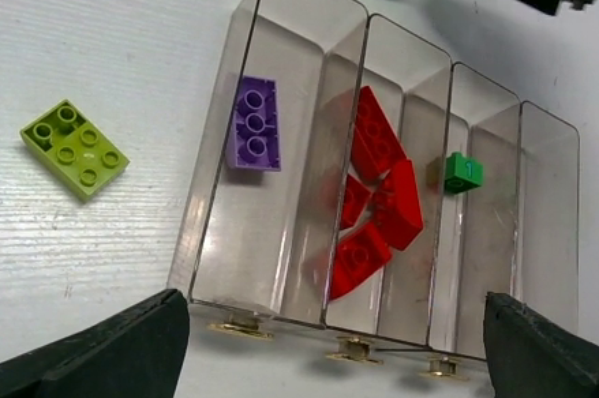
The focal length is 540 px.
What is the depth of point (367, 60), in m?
0.431
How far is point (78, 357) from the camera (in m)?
0.094
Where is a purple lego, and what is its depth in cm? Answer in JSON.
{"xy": [255, 121], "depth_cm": 35.9}
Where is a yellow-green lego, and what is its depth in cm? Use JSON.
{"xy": [74, 149], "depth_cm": 29.1}
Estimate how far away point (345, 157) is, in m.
0.342
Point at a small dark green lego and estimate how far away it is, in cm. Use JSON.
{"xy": [463, 172], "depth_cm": 43.5}
